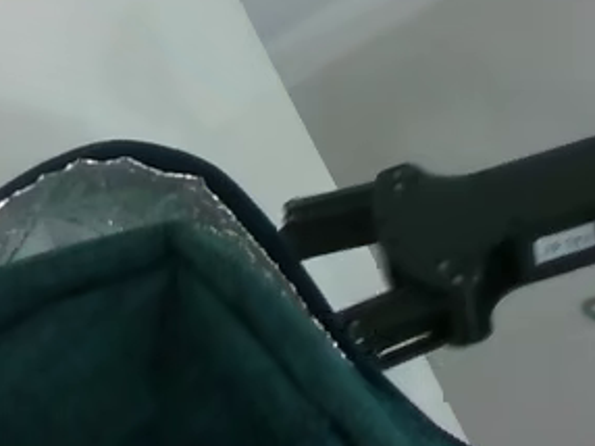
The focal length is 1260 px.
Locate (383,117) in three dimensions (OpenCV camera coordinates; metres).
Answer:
(0.102, -0.125, 1.511)

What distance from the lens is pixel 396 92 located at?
1.499m

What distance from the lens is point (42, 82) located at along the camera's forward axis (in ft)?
1.940

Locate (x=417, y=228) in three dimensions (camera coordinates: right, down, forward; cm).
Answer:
(4.4, 0.2, 47.3)

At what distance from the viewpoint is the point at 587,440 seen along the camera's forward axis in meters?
1.574

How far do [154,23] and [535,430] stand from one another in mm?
1000

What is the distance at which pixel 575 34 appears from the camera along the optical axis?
1.430m

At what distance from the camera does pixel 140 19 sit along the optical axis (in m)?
0.721

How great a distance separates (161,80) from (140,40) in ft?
0.081

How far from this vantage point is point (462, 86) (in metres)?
1.477

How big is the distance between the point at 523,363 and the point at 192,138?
0.937 metres

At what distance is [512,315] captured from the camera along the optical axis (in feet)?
5.074

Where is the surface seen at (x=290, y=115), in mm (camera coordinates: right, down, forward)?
(-5, -74, 875)

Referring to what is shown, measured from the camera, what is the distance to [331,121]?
1.530m

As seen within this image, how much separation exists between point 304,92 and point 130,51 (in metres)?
0.844

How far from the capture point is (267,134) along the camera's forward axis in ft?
2.684
